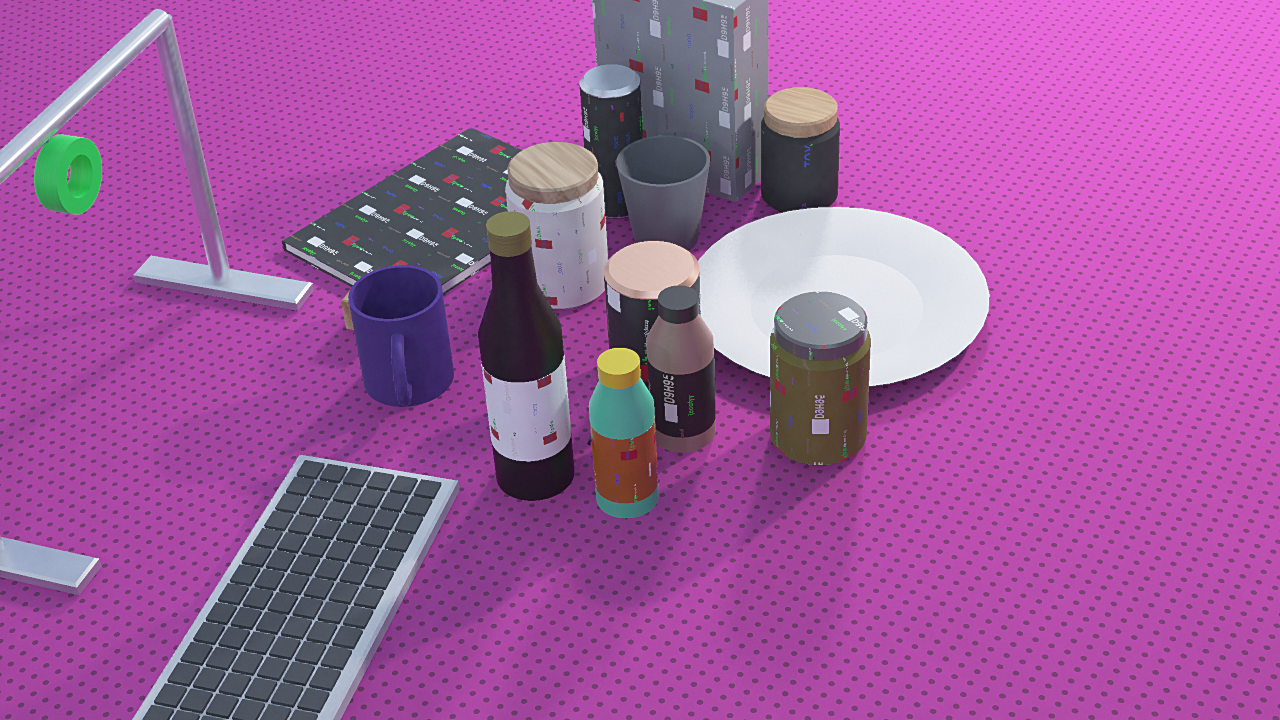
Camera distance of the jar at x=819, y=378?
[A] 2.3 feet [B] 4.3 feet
[B] 4.3 feet
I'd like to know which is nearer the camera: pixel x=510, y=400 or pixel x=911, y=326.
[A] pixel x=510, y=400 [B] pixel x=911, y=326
[A] pixel x=510, y=400
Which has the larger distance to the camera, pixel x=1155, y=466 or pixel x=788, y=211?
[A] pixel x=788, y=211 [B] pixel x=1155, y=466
[A] pixel x=788, y=211
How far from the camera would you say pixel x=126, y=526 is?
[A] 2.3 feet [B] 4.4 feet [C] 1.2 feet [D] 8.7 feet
[B] 4.4 feet
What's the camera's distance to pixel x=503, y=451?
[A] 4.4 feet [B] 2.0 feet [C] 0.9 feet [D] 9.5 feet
[A] 4.4 feet
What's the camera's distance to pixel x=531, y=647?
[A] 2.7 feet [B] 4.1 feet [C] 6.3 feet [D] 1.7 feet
[B] 4.1 feet
